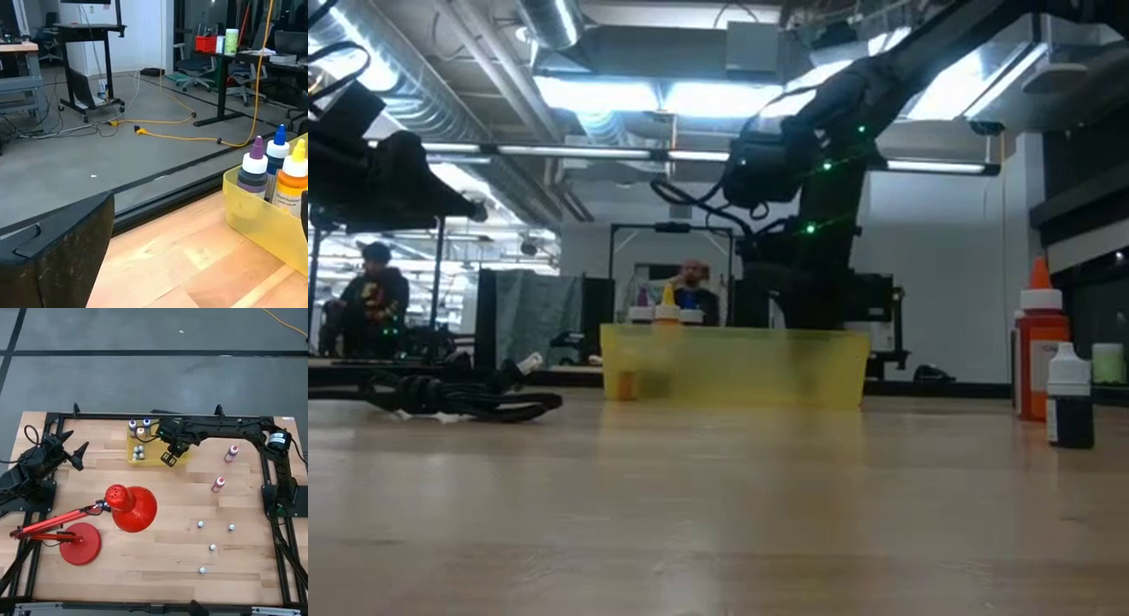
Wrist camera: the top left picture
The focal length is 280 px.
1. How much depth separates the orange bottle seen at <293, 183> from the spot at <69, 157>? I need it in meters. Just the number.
2.118
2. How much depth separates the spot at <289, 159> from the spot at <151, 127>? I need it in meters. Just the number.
2.660
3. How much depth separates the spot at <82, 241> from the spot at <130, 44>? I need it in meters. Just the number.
4.334
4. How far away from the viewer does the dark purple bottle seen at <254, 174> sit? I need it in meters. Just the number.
0.300
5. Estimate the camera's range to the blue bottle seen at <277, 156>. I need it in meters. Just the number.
0.330
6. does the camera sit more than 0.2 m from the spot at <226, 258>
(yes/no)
yes
